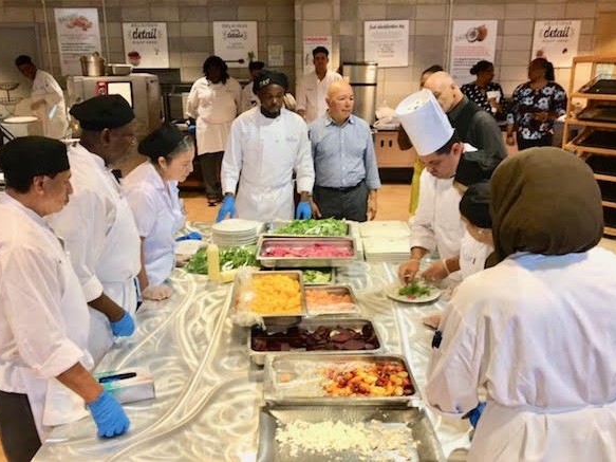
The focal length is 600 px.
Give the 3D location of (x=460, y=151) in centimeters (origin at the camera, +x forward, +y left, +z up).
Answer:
(248, -63, 33)

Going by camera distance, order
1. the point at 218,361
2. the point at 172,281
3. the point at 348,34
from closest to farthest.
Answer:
the point at 218,361 < the point at 172,281 < the point at 348,34

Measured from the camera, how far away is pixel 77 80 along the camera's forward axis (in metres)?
6.09

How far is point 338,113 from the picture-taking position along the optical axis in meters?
3.88

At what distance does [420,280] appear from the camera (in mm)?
2480

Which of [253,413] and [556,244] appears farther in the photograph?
[253,413]

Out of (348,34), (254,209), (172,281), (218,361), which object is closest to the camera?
(218,361)

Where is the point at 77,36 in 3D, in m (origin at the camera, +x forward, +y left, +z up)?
(7.67, 2.97, 2.50)

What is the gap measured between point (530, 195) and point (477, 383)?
0.43 m

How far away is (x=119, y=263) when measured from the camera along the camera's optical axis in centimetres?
221

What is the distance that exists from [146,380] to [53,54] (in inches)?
286

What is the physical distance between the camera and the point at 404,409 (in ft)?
5.34

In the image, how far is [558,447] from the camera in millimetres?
1291

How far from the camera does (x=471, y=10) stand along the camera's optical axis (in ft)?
24.2

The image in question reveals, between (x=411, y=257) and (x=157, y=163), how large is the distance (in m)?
1.20

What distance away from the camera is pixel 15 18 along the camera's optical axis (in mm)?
7623

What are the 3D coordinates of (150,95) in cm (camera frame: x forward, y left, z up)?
(652, 172, 148)

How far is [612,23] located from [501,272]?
24.3 feet

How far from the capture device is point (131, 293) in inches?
89.6

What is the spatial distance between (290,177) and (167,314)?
1801mm

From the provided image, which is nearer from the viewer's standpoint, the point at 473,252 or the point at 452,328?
the point at 452,328

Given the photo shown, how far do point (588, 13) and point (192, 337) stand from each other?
7198mm

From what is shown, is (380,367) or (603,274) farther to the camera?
(380,367)
